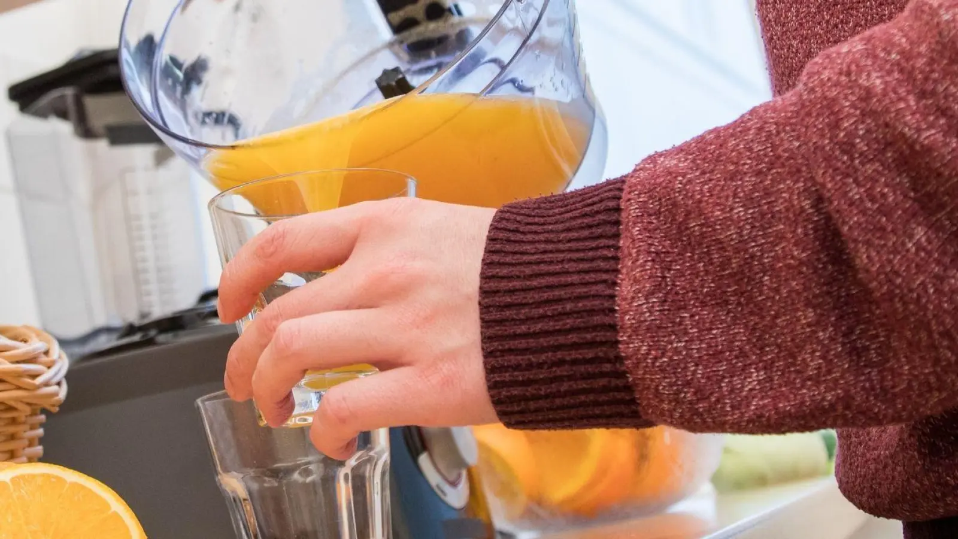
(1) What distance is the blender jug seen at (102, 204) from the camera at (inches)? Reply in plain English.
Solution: The blender jug seen at (102, 204) appears at a camera distance of 36.8 in.
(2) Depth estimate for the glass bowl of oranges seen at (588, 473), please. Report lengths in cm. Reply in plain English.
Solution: Looking through the camera, the glass bowl of oranges seen at (588, 473) is about 69.2 cm away.
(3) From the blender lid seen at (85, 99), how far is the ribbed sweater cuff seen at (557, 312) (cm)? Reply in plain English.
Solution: The actual distance between the blender lid seen at (85, 99) and the ribbed sweater cuff seen at (557, 312) is close to 53.6 cm.
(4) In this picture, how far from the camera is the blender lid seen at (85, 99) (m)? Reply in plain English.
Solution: The blender lid seen at (85, 99) appears at a camera distance of 0.898 m.
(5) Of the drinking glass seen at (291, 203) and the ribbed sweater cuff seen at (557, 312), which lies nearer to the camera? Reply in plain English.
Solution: For the drinking glass seen at (291, 203) versus the ribbed sweater cuff seen at (557, 312), closer to the camera is the ribbed sweater cuff.
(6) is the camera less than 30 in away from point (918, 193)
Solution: Yes
